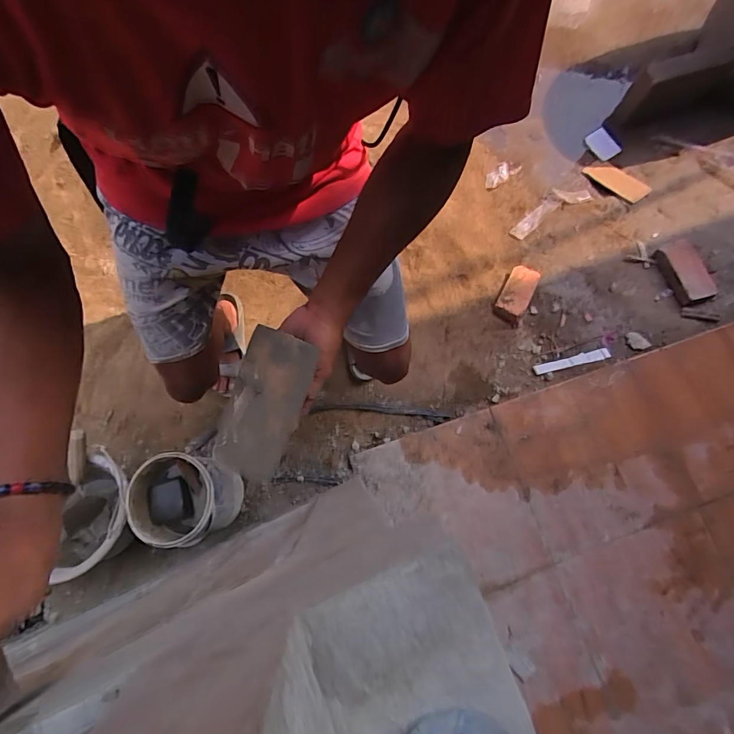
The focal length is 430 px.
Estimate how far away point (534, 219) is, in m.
1.348
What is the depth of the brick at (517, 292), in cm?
120.1
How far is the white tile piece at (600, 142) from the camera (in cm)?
144.4
